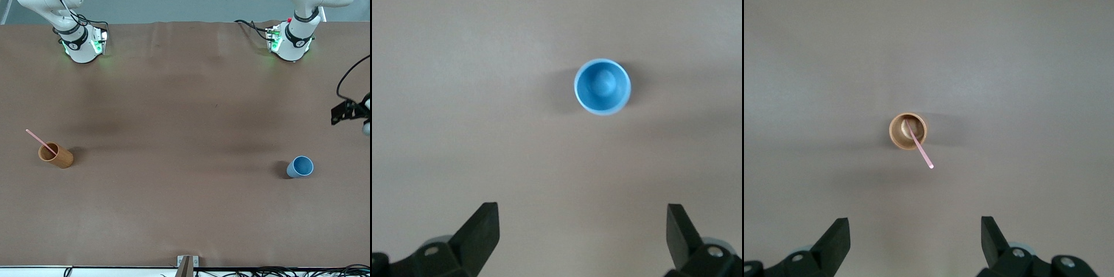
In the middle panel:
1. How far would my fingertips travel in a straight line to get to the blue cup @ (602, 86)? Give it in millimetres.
It measures 345 mm.
